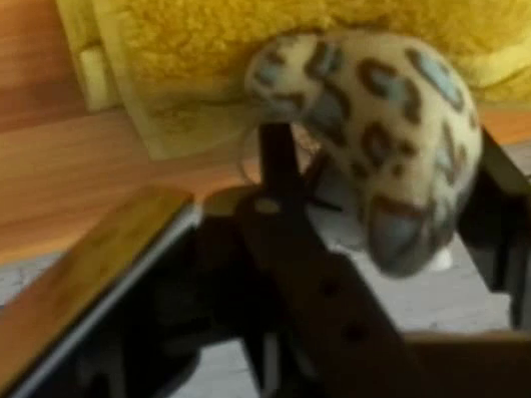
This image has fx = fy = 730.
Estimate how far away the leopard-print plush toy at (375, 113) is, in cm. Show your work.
Physical size ~ 4.4 cm
Edge pixels: (316, 33), (456, 222)
Apparent size = sqrt((456 - 316)**2 + (222 - 33)**2) = 235 px
Distance from the camera = focal length * physical size / apparent size = 730 * 4.4 / 235 = 13.7 cm
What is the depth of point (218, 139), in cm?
16.7
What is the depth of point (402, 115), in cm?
13.0
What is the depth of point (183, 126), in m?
0.162
